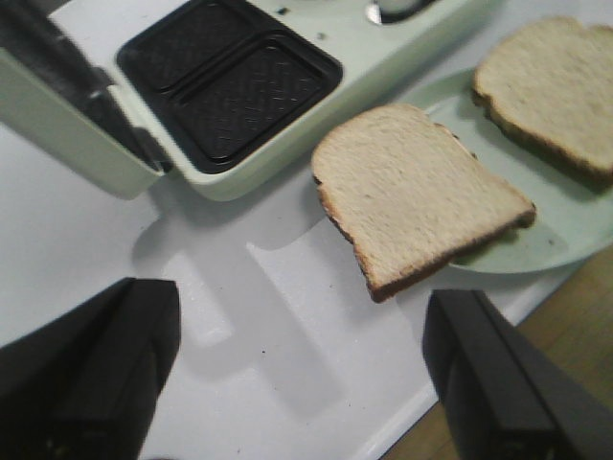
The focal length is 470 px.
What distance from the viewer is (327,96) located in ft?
1.14

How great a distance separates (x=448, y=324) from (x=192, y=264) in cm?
30.6

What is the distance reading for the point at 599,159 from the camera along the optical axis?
0.921ft

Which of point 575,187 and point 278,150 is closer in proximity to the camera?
point 575,187

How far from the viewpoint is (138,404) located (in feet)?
0.27

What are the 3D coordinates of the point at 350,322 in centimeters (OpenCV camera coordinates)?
(2.8, 7.4, 30.7)

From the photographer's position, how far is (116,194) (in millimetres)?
298

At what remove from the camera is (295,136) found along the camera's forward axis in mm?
350

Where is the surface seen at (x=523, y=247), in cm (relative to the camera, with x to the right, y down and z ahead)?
(13.4, 2.4, 29.4)

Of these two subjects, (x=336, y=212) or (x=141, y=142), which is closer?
(x=336, y=212)

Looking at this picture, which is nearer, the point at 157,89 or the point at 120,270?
the point at 120,270

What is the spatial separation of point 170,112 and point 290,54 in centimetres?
11.4

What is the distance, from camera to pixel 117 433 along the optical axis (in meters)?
0.07

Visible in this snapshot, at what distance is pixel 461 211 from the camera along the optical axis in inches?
11.35

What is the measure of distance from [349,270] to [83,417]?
0.27m

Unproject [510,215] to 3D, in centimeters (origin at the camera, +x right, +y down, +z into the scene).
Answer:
(12.0, 0.4, 27.7)

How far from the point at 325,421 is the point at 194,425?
0.285 ft

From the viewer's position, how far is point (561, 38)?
13.39 inches

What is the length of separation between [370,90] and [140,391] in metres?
0.32

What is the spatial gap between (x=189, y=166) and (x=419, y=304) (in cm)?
19.2

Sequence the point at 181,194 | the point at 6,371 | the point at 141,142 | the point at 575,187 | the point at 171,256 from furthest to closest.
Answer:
1. the point at 181,194
2. the point at 171,256
3. the point at 141,142
4. the point at 575,187
5. the point at 6,371

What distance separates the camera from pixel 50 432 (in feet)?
0.23

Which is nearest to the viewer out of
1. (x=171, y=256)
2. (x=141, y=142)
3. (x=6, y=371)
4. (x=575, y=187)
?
(x=6, y=371)
